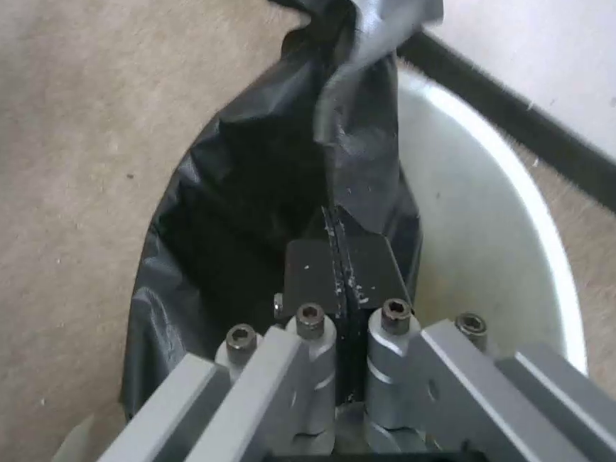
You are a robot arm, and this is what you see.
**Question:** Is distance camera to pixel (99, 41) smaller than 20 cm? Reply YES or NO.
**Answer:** NO

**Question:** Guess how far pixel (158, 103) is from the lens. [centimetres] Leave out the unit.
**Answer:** 56.7

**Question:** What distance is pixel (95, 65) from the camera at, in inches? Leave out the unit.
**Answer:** 22.9

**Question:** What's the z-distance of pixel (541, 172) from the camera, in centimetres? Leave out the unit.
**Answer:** 50.5

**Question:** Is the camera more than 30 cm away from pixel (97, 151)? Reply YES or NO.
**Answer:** YES

